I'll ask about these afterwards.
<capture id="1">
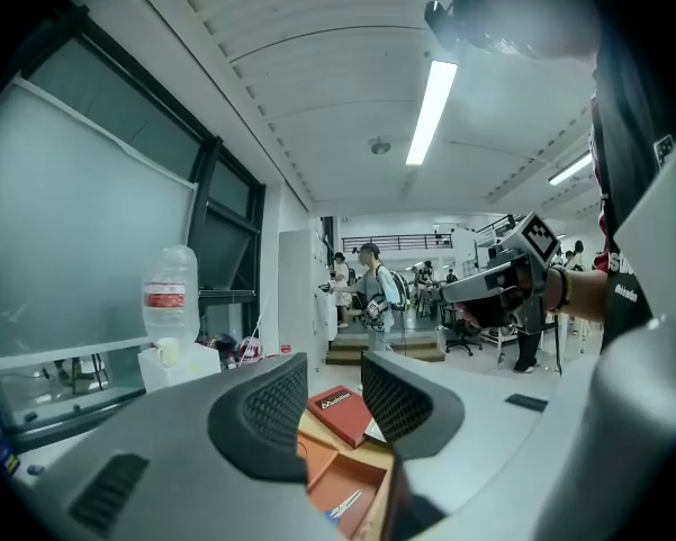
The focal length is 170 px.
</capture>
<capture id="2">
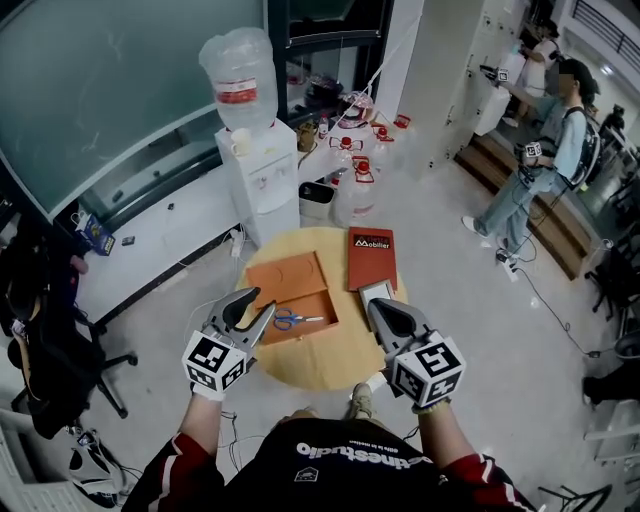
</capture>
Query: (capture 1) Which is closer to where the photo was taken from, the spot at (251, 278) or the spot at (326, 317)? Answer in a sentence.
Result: The nearer one is the spot at (251, 278).
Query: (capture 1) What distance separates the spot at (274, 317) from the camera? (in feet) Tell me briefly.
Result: About 6 feet.
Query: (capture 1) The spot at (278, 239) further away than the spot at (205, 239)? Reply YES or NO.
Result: YES.
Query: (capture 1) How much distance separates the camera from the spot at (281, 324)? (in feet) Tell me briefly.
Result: Estimated at 6 feet.
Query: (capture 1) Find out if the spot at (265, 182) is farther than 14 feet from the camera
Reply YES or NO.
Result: NO.
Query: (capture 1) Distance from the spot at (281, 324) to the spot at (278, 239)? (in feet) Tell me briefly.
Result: Best guess: 3 feet.
